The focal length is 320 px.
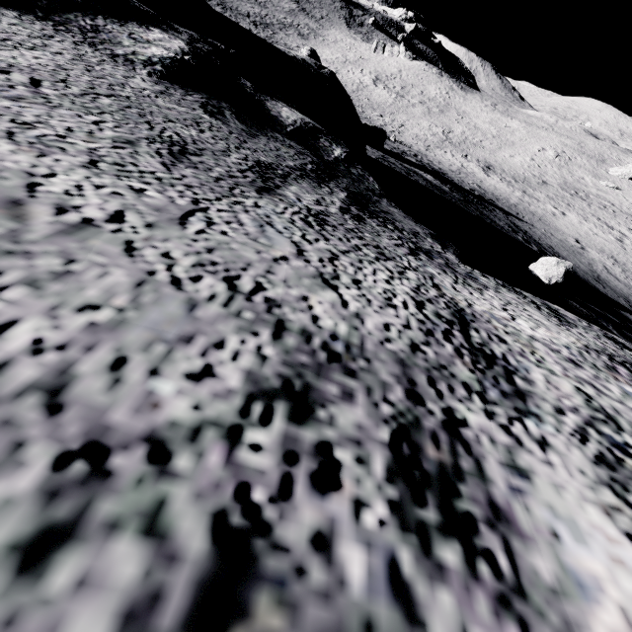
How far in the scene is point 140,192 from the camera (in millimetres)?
887

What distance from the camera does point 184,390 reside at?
17.4 inches

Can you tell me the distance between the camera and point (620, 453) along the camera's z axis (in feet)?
2.23

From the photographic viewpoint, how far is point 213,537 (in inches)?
13.0

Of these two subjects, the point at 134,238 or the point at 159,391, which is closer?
the point at 159,391

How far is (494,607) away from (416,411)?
0.27 m

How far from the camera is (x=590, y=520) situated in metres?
0.52

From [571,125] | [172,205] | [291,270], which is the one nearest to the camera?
[291,270]

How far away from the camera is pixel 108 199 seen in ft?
2.59

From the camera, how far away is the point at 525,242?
14.1 metres

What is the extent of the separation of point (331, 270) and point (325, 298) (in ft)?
0.56

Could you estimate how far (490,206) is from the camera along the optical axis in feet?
61.3

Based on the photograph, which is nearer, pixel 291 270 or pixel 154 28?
pixel 291 270

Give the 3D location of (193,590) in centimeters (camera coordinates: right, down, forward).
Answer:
(-11, 26, 30)

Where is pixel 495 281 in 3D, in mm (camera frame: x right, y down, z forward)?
(909, -173, 1603)

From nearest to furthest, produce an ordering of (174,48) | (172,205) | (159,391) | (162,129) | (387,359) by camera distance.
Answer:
(159,391), (387,359), (172,205), (162,129), (174,48)

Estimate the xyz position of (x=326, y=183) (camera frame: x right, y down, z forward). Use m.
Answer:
(0.06, -0.78, 1.85)

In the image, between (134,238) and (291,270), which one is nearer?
(134,238)

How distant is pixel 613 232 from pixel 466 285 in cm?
3714

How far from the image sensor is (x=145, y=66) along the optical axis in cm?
203

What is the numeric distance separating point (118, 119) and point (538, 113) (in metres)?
99.2

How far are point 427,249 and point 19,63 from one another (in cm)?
197

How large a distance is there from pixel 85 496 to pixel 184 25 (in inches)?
221
